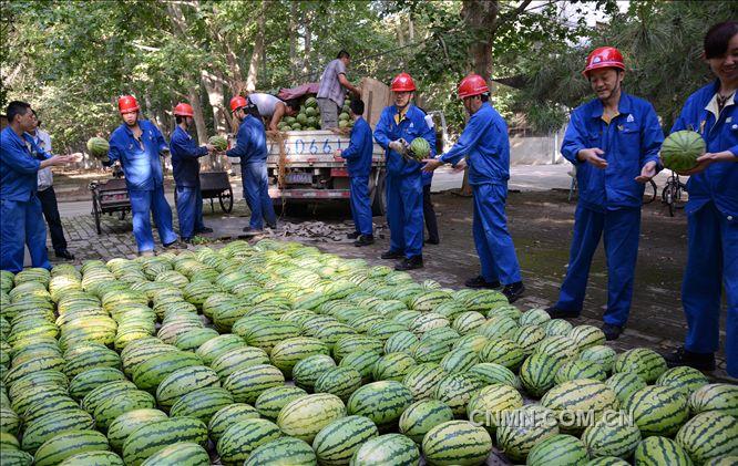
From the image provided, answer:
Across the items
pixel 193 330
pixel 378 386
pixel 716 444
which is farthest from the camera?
pixel 193 330

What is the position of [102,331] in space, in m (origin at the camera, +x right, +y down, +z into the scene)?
(-1.91, 0.71, 3.80)

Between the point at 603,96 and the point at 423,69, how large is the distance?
20.3 feet

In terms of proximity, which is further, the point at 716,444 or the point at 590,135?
the point at 590,135

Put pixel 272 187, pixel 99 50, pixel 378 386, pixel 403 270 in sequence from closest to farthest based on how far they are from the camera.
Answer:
1. pixel 378 386
2. pixel 403 270
3. pixel 272 187
4. pixel 99 50

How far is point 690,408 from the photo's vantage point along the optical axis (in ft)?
9.11

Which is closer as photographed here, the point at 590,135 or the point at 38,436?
the point at 38,436

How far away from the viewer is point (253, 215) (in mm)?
9547

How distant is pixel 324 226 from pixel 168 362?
20.7 ft

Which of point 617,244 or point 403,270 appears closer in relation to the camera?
point 617,244

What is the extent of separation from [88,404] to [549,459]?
2403mm

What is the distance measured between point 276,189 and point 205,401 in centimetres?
767

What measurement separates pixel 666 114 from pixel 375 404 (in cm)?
1009

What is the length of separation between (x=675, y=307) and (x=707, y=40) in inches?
112

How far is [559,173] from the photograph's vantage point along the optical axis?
2547cm

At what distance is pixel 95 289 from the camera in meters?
4.81

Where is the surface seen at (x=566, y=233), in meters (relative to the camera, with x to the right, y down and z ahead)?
(3.52, 0.00, 9.43)

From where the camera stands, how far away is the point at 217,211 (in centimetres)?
1254

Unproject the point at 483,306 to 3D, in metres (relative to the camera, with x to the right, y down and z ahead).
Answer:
(0.94, 0.60, 4.36)

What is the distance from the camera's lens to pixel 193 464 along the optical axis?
2.29m

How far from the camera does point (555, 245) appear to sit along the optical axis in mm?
8336

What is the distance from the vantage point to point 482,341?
3.58 meters

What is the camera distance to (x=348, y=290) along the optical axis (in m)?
4.70
